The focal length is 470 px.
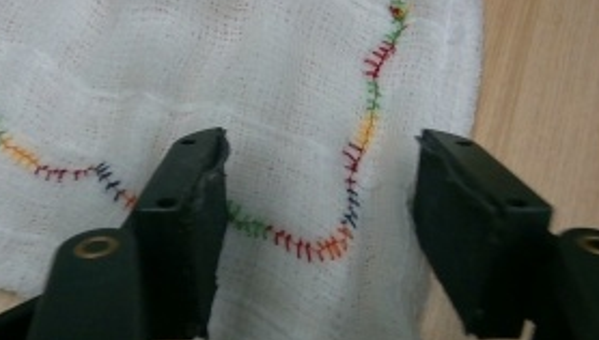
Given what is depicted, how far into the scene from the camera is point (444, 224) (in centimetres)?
8.6

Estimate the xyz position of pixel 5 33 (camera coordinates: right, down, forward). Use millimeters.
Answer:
(-79, -37, 123)

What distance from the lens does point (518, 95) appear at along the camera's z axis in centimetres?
12.9

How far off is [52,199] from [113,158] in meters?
0.017

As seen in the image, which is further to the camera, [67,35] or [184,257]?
[67,35]

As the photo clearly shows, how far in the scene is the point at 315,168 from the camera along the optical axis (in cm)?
10.0

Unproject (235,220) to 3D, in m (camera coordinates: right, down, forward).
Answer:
(-0.013, 0.011, 0.098)

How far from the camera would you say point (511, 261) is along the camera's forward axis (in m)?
0.073

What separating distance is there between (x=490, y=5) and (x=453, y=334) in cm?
9.6

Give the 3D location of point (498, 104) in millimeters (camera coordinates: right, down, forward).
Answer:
(54, -18, 128)

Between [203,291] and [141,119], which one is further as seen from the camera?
[141,119]

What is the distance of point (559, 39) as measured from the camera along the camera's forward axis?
13.8 cm

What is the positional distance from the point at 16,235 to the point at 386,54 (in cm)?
10.3

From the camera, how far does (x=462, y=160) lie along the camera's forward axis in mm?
86

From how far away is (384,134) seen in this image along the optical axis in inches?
4.14

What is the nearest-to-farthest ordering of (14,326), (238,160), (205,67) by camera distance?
(14,326) < (238,160) < (205,67)

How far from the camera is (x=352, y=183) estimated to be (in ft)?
0.323

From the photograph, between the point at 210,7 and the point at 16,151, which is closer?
the point at 16,151

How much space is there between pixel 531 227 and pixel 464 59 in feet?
0.240

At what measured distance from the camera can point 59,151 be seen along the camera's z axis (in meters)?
0.112

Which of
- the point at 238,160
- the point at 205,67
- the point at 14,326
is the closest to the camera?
the point at 14,326

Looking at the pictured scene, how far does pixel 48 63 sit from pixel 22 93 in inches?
0.41

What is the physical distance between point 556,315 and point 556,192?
0.060m
